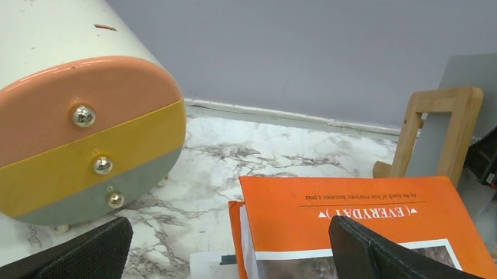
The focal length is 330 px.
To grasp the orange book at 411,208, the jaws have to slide right.
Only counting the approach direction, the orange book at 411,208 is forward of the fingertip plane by 5.5 cm.
